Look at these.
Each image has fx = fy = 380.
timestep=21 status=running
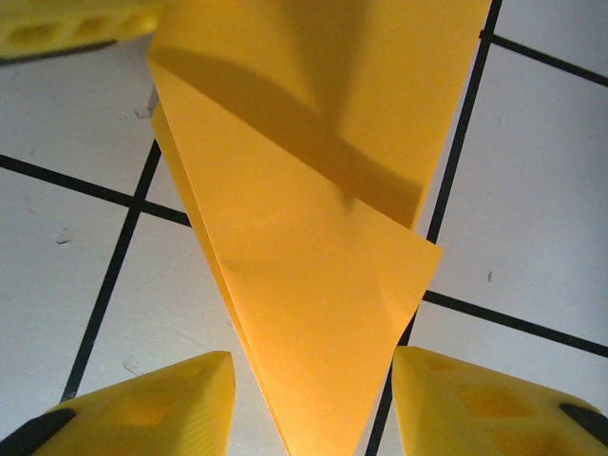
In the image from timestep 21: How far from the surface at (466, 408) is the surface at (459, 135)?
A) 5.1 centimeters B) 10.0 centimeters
B)
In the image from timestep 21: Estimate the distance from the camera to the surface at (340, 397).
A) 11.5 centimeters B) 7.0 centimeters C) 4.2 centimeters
A)
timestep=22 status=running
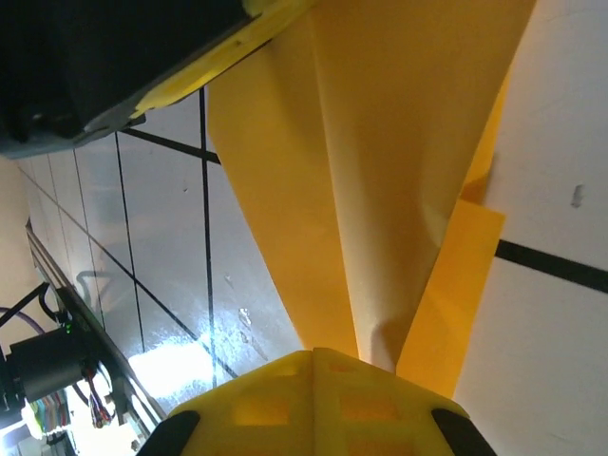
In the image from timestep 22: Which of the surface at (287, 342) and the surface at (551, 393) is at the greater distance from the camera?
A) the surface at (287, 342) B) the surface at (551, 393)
A)
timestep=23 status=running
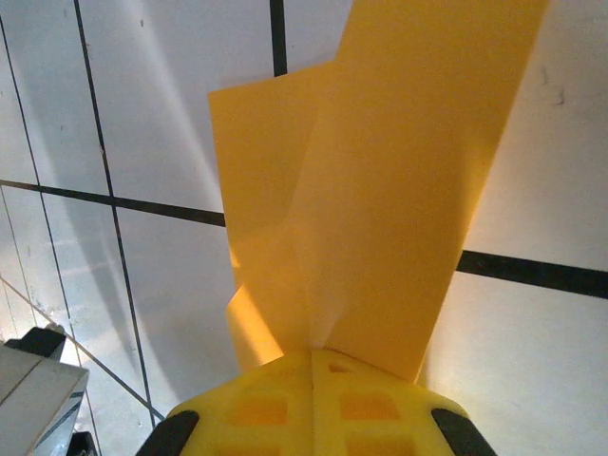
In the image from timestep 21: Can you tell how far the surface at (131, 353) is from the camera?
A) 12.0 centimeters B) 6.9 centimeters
A)
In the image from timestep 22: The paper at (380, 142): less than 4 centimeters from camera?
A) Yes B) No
B)
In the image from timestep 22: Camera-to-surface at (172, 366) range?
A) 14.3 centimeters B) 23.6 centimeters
B)
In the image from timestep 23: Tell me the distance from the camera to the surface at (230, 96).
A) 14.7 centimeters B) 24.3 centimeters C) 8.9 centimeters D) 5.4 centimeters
C)
